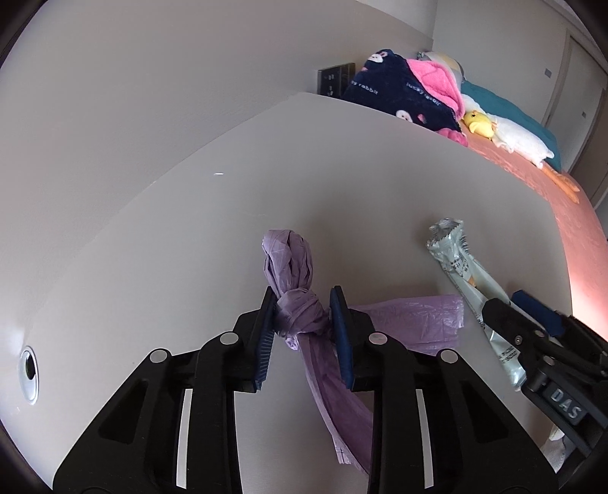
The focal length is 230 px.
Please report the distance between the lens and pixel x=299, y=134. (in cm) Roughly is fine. The camera is 26 centimetres from pixel x=299, y=134.
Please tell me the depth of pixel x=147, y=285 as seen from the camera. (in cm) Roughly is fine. Roughly 14 centimetres from the viewpoint.
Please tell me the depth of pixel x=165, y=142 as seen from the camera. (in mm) I'd estimate 198 millimetres.
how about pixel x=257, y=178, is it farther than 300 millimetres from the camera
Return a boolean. False
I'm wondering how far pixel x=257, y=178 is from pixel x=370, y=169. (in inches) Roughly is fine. ~4 inches
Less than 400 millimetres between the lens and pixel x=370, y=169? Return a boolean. True
